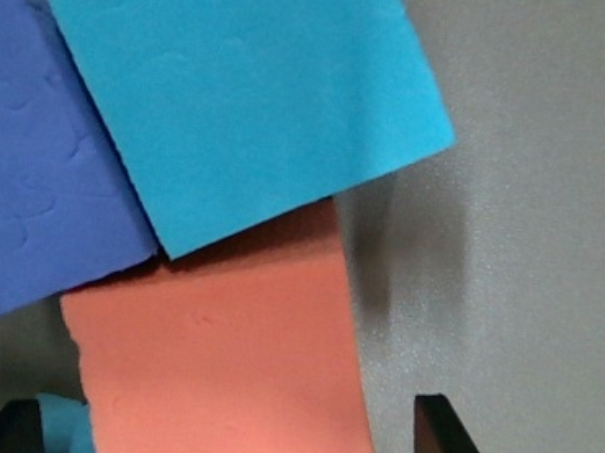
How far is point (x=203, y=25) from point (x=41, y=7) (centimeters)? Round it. 3 cm.
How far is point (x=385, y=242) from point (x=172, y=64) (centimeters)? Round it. 9 cm.
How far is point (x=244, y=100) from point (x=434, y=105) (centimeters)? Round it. 4 cm.
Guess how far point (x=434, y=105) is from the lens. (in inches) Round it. 5 in.
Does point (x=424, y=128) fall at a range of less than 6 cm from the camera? Nope.
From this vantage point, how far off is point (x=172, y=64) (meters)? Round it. 0.12 m.
